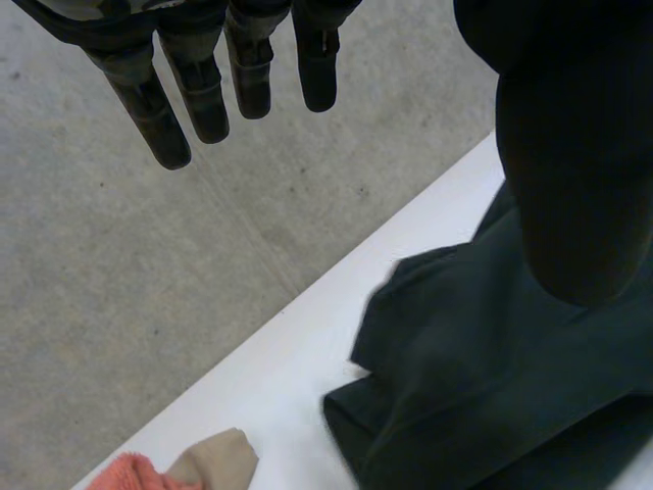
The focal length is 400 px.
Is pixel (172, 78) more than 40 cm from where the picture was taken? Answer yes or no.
Yes.
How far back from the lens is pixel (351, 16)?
About 73.1 cm.
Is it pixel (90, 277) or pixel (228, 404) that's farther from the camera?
Pixel (90, 277).
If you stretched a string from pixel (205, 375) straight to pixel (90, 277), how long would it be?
About 22.5 cm.
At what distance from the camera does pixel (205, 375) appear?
About 63.0 cm.
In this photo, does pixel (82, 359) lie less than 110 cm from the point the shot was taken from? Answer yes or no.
Yes.
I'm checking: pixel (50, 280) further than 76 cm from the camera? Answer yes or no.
No.
